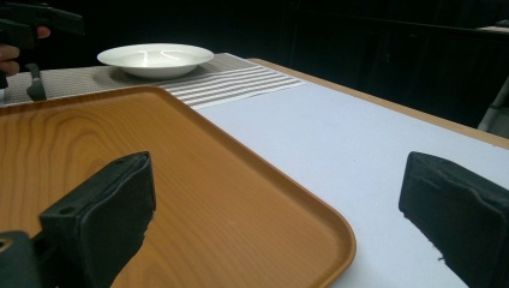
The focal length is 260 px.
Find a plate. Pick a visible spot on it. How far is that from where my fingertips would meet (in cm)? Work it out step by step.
Where the fingertips would meet: pixel (274, 159), depth ≈ 11.2 cm
Plate: pixel (155, 58), depth ≈ 55.9 cm
Ahead = object depth − fingertip depth = 55.9 − 11.2 = 44.7 cm
Right of the fingertips ≈ -22.1 cm
Down from the fingertips ≈ -19.1 cm
Straight-line distance = √(ahead² + right² + down²) = √(44.7² + (-22.1)² + (-19.1)²) = 53.4 cm
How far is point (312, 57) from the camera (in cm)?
100.5
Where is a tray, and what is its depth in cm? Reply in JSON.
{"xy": [119, 131], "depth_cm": 30.1}
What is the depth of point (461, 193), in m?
0.07
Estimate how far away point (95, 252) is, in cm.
5.8
